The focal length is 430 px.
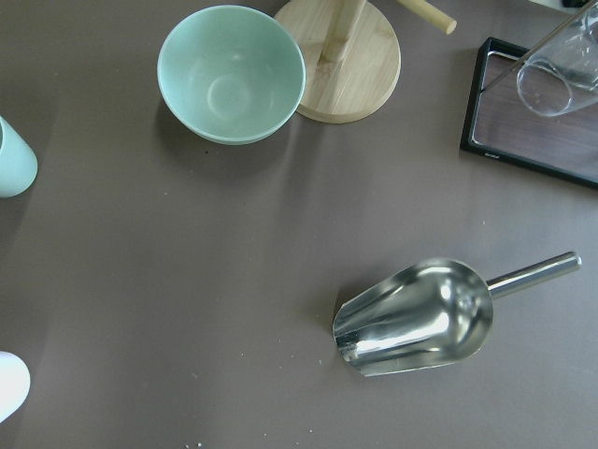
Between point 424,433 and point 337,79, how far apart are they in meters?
0.368

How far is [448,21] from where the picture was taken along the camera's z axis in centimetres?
30.9

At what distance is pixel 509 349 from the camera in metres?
0.445

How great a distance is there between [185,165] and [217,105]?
2.72 inches

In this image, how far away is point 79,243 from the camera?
41.0 centimetres

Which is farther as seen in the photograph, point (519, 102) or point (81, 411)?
point (519, 102)

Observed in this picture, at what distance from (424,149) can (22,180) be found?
0.397 m

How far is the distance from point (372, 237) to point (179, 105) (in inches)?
9.07

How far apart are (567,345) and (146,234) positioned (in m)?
0.447

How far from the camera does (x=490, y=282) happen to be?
1.338 ft

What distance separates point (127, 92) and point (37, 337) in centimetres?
25.0

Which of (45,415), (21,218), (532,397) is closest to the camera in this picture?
(45,415)

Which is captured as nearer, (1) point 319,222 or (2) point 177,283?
(2) point 177,283

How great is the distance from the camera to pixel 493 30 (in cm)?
50.6

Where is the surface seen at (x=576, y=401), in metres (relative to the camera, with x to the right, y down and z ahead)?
(0.286, 0.184, 0.444)

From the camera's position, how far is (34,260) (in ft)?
1.320

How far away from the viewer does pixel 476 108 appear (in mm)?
476

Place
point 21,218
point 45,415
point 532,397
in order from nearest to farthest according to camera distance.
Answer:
point 45,415 < point 21,218 < point 532,397

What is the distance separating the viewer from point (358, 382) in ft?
1.381

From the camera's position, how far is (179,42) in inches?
15.98

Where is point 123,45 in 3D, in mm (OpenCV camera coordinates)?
(-183, -184, 448)

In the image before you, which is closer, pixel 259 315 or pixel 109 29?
pixel 259 315

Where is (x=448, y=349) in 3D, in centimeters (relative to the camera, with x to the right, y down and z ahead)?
(14.0, 12.0, 41.0)
